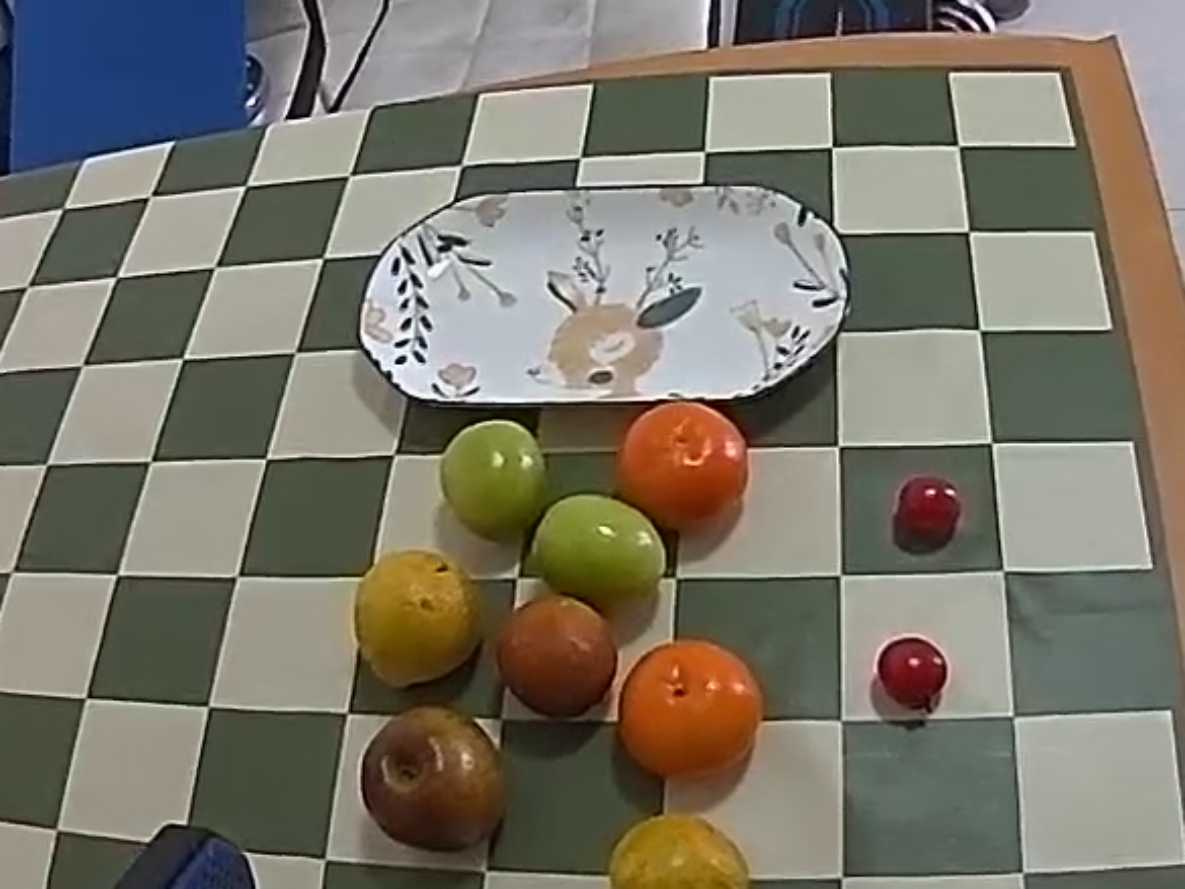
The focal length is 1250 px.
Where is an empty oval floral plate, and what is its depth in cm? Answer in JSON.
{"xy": [432, 300], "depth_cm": 70.8}
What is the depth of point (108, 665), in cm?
59.8
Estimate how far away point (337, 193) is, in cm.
77.5
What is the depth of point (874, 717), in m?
0.56
